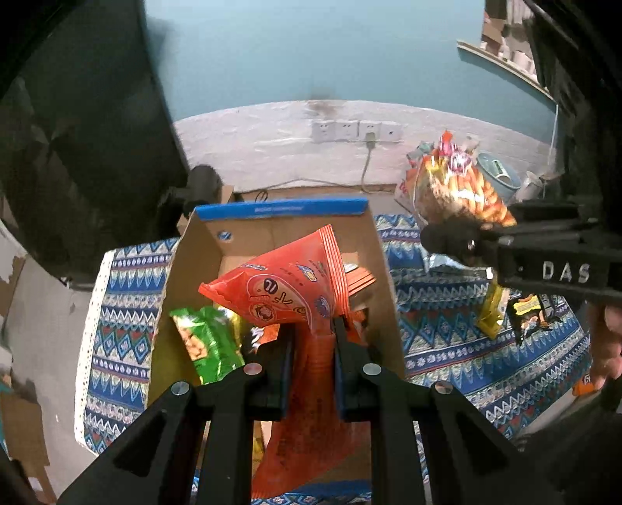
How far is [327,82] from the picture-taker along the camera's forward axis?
0.574 meters

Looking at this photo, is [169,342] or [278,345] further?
[169,342]

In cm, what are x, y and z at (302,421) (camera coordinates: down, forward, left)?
(7.1, 8.9, 0.3)

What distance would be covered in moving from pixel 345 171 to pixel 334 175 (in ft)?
0.149

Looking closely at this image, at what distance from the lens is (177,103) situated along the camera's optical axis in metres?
0.559

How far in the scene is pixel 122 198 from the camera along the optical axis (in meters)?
0.457

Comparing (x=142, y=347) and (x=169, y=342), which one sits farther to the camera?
(x=142, y=347)

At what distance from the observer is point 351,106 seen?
646 millimetres

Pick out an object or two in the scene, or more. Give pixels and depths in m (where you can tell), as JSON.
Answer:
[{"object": "open cardboard box", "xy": [194, 248], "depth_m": 0.263}, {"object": "orange-red snack bag", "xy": [287, 287], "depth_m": 0.096}, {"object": "black-and-yellow packet", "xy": [528, 310]}, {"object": "green snack bag", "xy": [206, 342], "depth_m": 0.200}, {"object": "patterned blue cloth", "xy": [447, 349], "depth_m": 0.258}]

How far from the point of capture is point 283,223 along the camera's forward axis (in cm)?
29.3

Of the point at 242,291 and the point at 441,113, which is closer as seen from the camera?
the point at 242,291

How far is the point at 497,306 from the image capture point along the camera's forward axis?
26.8 centimetres

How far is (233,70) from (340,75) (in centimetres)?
32.3

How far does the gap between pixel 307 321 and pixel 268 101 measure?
75.2 centimetres

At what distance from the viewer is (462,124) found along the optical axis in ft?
2.121

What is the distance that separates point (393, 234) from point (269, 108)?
0.590 meters

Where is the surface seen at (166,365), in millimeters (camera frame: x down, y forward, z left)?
(98, 181, 136)

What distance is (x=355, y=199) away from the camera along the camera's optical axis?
261mm
